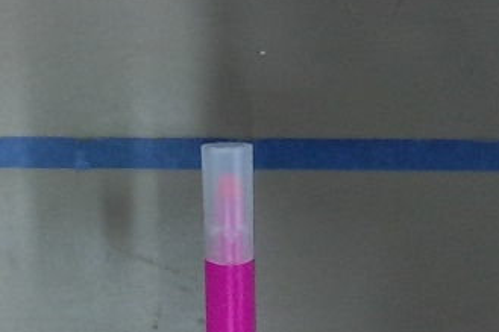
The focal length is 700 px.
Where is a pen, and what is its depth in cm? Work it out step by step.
Pixel: (226, 162)
Edge pixels: (206, 327), (253, 327)
Apparent size = 253 - 206 = 47 px
Physical size ~ 1.4 cm
Depth = focal length * physical size / apparent size = 700 * 1.4 / 47 = 20.9 cm
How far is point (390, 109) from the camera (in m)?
0.213
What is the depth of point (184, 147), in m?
0.215
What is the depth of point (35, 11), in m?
0.211
